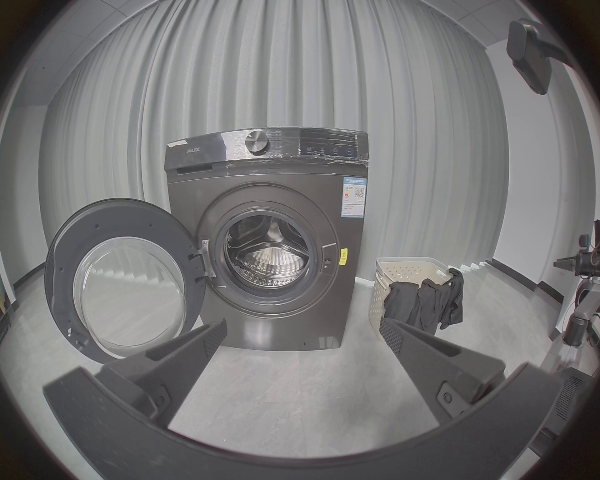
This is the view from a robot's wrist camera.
**Can you tell how far pixel <404, 253> is from the camera? Answer in cm. Number only.**
115.7

**I need to know: is pixel <440, 200> nearer the camera than the machine seen at <275, 238> is? (yes/no)**
No

**Compare the depth of the basket seen at <409, 275> and pixel <372, 278>; which is closer to the camera?**
basket seen at <409, 275>

